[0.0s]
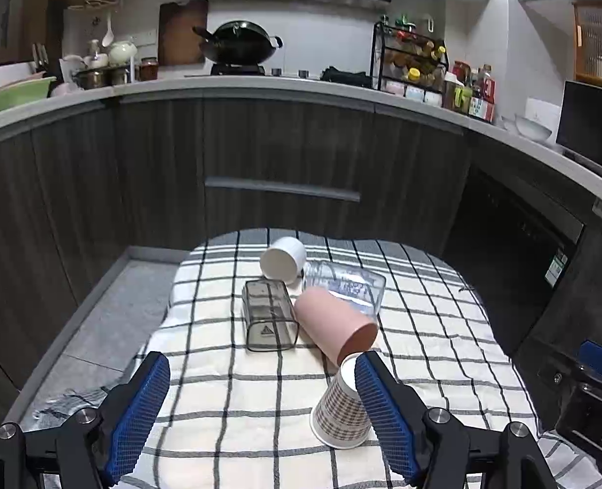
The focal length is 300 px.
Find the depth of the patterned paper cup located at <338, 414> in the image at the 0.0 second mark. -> 0.258 meters
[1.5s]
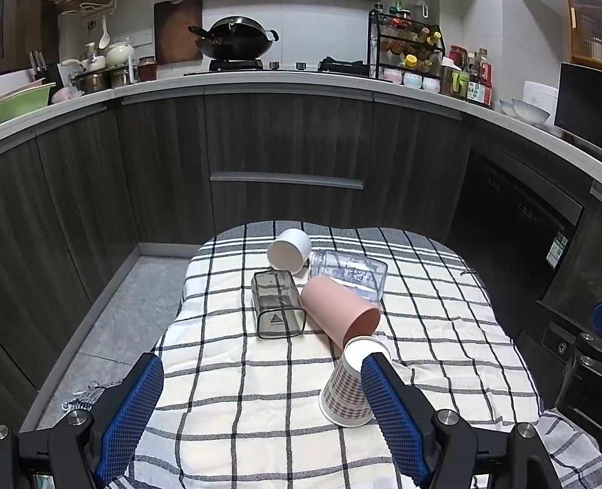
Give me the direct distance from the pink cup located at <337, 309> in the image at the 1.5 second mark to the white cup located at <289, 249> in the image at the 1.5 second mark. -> 0.163 meters
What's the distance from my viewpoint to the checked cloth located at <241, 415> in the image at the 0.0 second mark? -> 0.293 meters
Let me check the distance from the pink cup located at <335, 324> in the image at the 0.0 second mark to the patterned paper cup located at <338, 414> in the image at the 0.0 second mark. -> 0.122 meters
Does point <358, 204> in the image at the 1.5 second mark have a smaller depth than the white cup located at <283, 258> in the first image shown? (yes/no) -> No
